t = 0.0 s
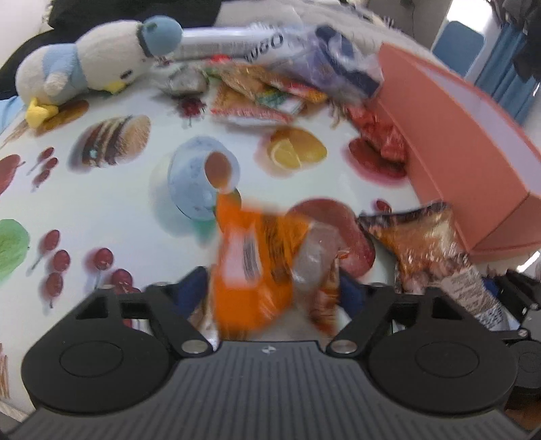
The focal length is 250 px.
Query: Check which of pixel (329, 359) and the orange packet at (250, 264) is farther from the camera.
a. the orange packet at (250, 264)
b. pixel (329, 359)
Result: a
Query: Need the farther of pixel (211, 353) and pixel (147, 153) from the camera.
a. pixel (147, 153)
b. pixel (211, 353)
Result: a
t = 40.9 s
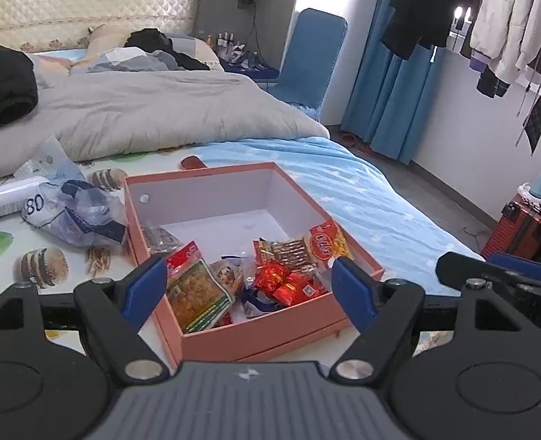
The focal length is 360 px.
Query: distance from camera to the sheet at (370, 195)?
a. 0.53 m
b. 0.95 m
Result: b
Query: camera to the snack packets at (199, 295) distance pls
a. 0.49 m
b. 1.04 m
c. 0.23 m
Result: a
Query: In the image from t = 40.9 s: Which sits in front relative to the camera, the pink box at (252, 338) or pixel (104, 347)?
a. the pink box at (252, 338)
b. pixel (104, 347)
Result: b
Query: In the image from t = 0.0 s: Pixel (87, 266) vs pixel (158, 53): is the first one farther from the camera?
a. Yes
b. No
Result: b
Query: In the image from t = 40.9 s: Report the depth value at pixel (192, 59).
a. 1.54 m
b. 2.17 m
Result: a
